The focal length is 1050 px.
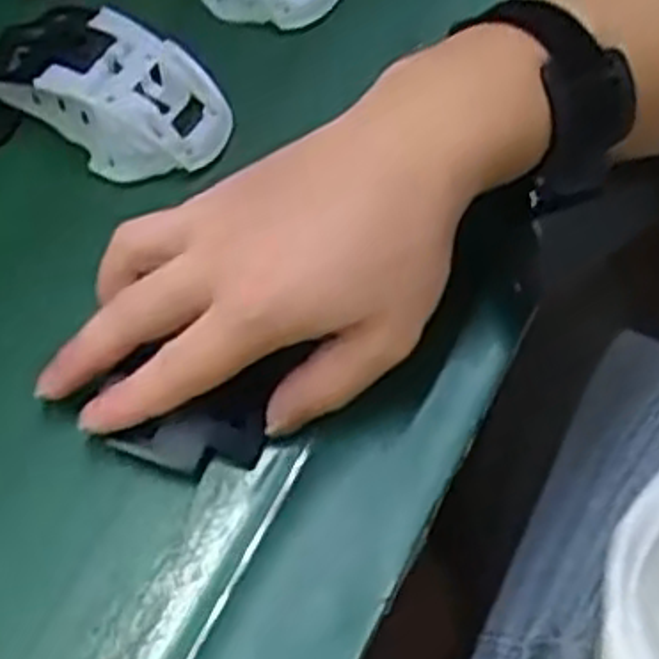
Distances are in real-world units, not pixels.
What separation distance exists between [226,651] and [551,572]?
225 millimetres

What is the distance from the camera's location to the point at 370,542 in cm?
39.7

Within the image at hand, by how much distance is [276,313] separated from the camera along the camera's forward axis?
1.179 ft

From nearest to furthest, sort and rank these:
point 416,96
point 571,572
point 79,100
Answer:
1. point 416,96
2. point 79,100
3. point 571,572

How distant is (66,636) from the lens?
38.0 centimetres

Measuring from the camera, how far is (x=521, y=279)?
15.77 inches

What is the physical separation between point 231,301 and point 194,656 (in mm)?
132

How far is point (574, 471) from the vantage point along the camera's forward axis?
56.9cm

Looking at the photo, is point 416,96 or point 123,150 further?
point 123,150

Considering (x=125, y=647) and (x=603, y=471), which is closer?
(x=125, y=647)

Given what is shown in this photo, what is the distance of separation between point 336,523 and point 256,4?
0.243 m

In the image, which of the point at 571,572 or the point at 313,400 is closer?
the point at 313,400

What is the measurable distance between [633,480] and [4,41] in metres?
0.381

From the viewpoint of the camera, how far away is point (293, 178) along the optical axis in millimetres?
374

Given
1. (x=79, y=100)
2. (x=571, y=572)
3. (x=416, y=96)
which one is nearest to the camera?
(x=416, y=96)

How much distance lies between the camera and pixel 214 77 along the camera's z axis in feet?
1.528

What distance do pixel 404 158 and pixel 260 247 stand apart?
0.190 ft

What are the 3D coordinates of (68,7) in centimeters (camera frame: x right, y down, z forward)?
(-12.1, -14.9, 47.5)

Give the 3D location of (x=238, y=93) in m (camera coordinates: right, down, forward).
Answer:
(-0.041, -0.106, 0.469)

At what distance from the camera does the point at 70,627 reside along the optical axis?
38.2cm

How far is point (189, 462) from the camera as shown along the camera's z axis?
40.0cm

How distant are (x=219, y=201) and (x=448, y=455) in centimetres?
12.9

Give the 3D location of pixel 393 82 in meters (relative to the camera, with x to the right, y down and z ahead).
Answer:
(0.023, -0.089, 0.382)
